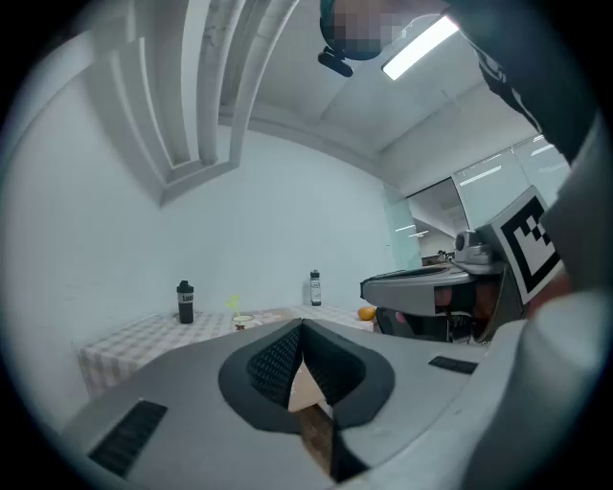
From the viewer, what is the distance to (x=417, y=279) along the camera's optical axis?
4.18 inches

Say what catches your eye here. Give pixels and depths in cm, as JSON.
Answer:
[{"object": "star stick", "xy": [234, 304], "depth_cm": 83.8}]

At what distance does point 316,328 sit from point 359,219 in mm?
1663

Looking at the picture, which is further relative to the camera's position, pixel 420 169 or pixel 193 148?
pixel 420 169

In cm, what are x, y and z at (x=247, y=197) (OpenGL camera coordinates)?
(-46.1, 36.3, -104.5)

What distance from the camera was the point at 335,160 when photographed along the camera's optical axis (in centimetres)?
165.7

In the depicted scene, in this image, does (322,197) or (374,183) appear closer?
(322,197)

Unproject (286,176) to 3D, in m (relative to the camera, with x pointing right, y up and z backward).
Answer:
(-0.187, 0.628, -1.256)

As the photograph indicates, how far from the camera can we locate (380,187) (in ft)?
6.702

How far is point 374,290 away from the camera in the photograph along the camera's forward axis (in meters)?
0.140

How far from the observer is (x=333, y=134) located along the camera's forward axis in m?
2.011

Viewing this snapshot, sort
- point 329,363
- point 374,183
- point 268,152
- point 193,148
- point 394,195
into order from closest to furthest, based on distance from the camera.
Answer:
point 329,363 → point 193,148 → point 268,152 → point 374,183 → point 394,195

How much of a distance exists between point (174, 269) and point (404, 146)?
3.811 metres

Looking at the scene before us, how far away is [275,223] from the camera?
1.109m

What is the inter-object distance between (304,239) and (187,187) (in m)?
1.003

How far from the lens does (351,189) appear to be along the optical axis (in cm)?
165.1

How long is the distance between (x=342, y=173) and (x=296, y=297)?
1.494m

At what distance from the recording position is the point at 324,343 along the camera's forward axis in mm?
73
